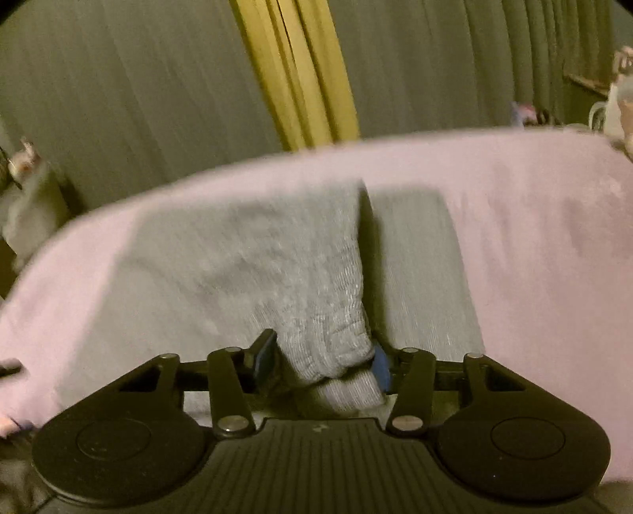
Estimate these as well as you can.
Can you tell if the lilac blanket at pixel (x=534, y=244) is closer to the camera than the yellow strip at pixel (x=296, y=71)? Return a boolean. true
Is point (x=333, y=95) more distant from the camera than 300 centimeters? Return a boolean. false
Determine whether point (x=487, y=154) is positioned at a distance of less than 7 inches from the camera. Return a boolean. false
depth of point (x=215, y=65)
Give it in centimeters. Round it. 86 centimeters
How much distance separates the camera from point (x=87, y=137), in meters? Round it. 0.98 meters
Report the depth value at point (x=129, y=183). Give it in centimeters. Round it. 121 centimeters
